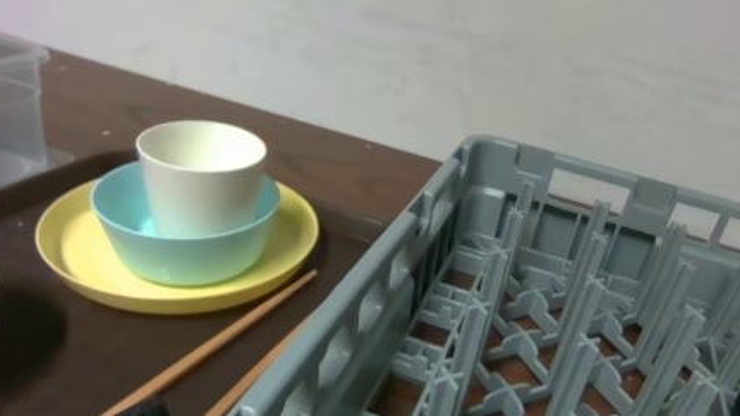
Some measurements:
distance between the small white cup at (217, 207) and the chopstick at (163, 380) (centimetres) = 11
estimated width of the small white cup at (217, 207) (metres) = 0.07
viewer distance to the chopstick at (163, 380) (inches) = 12
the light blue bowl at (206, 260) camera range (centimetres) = 35
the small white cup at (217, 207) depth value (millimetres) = 343
